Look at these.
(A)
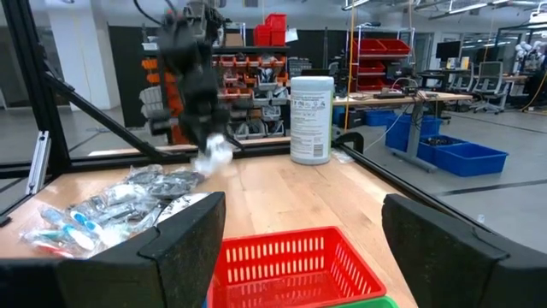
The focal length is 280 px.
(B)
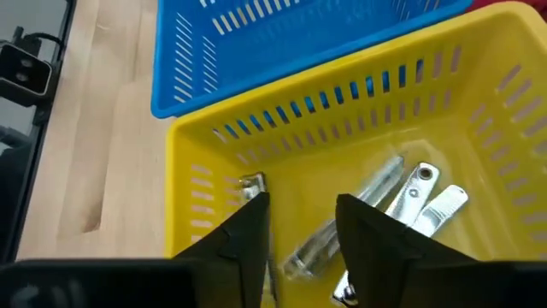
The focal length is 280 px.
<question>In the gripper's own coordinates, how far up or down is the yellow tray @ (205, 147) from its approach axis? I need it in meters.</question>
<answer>0.009 up</answer>
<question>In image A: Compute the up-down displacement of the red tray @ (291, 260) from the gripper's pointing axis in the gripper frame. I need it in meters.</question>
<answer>0.174 down</answer>
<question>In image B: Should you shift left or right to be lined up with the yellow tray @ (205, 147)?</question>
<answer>left</answer>
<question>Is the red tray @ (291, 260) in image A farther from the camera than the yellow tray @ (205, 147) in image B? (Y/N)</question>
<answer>Y</answer>
